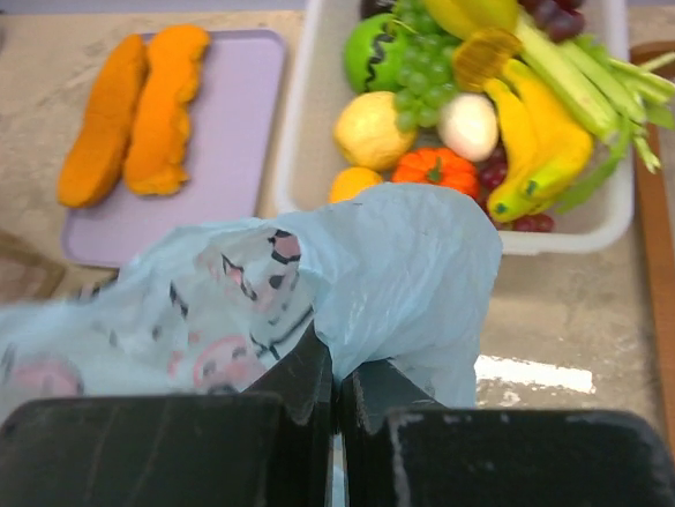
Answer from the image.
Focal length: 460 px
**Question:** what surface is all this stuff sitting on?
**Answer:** A beige, stone-look surface

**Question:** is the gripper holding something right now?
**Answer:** Yes, it has hold of a light blue plastic bag.

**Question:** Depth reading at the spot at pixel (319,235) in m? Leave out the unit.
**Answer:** 0.105

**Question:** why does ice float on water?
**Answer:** Ice is less dense than liquid water because its molecules spread out as it freezes.

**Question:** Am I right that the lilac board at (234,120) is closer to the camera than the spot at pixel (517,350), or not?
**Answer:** Nope

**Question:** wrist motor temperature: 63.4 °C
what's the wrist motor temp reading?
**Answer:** 63.4 °C

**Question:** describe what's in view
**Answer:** A dark two-jaw gripper is holding a crumpled light blue plastic bag with pink and black printing. Behind it is a whitish bin full of what look like toy fruits and vegetables, including bananas and green grapes. To the left, two orange bread-shaped items sit on a light purple tray.

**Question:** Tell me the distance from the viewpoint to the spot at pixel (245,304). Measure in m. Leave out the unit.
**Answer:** 0.150

